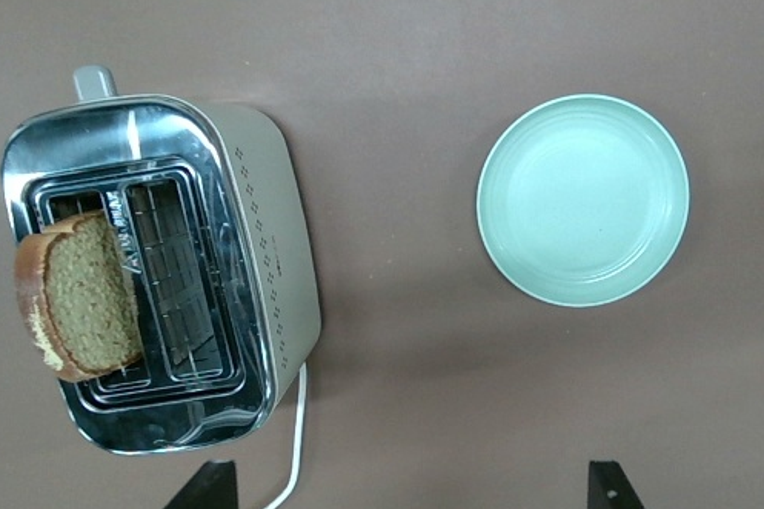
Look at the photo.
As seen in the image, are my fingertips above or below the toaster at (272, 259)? below
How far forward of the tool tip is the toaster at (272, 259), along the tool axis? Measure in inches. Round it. 11 inches
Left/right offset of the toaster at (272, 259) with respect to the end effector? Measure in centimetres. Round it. 13 centimetres left
